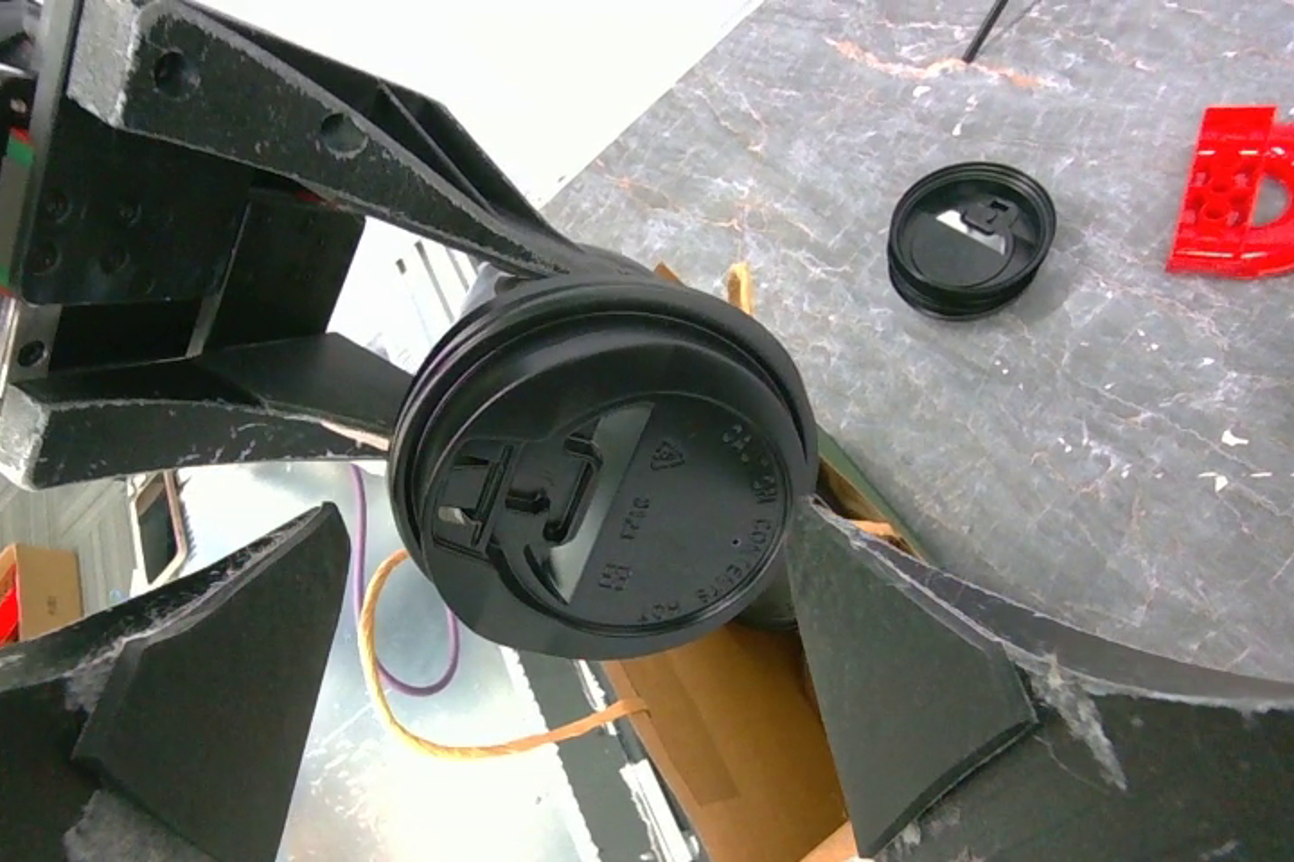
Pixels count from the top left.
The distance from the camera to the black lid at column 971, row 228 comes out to 48.7 cm.
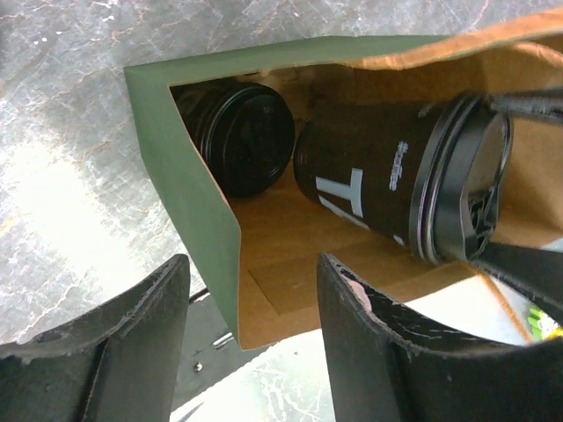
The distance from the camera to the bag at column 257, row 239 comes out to 25.1 cm.
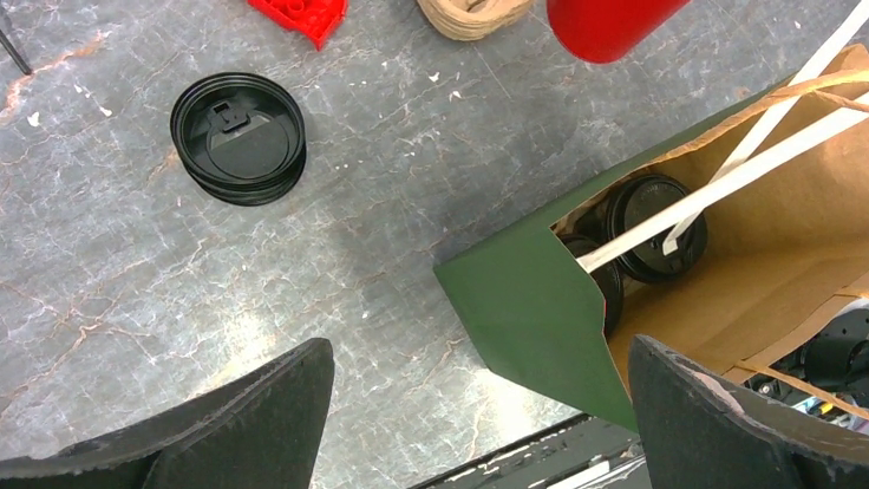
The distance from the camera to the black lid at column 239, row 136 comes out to 38.7 cm.
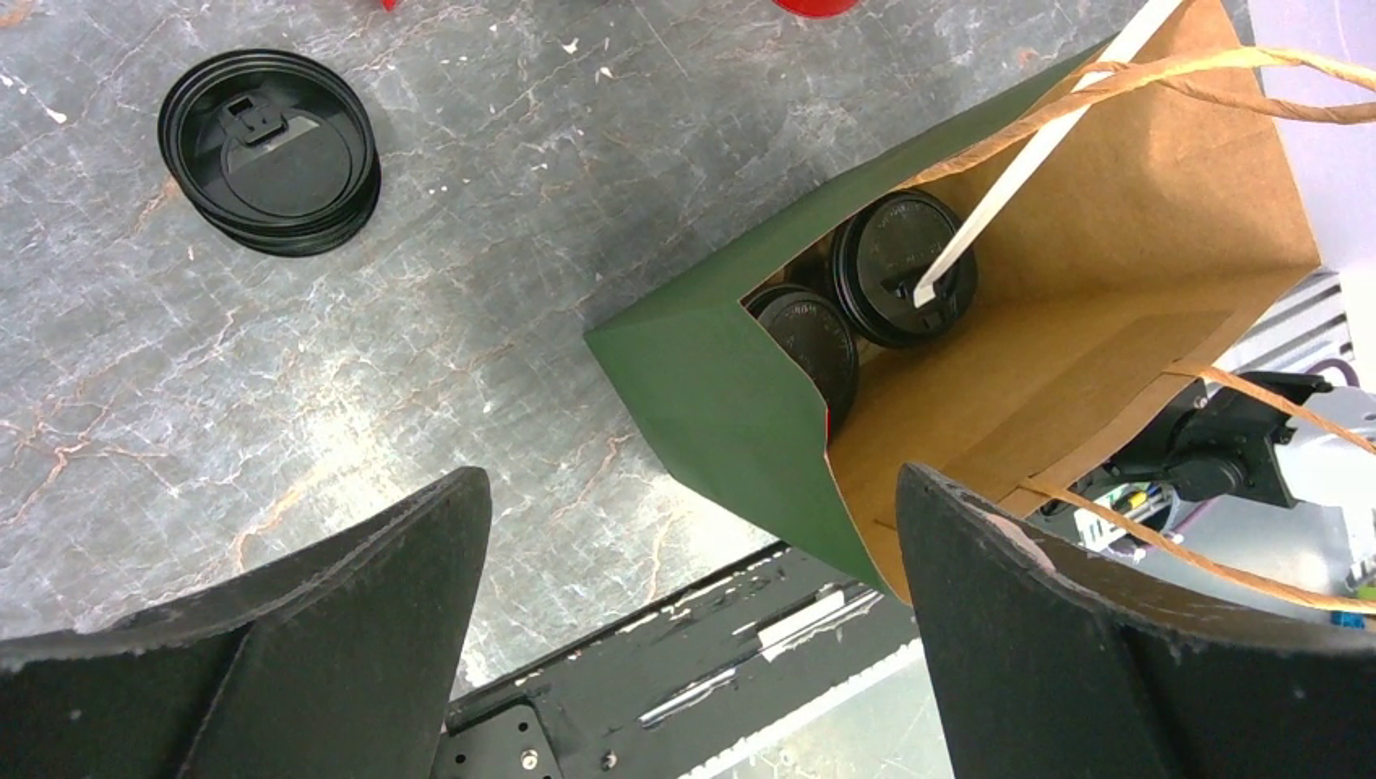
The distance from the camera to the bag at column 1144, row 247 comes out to 30.8 cm.
